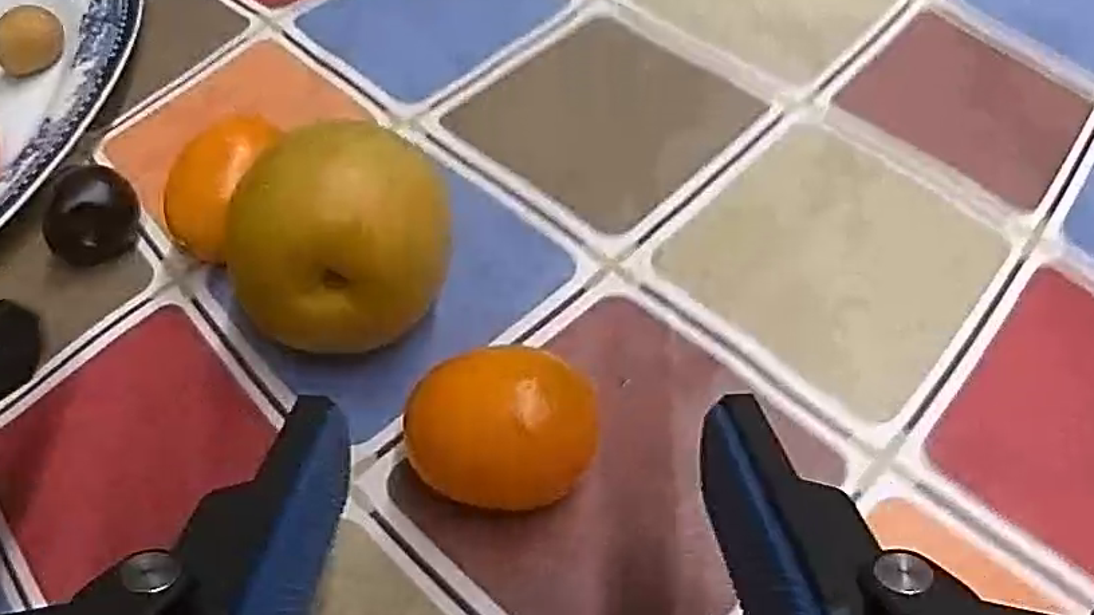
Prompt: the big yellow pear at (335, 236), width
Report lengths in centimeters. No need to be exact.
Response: Close to 5 centimeters.

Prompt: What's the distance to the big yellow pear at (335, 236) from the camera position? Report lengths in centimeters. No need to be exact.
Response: Roughly 15 centimeters from the viewpoint.

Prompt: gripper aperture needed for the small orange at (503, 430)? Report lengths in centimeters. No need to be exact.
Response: My estimate is 4 centimeters.

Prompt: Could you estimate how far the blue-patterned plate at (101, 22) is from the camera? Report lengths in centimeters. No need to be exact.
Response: 26 centimeters.

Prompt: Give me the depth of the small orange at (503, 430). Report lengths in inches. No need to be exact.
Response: Somewhere near 5 inches.

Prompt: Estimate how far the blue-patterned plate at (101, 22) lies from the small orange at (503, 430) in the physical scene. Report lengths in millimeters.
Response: 219 millimeters or so.

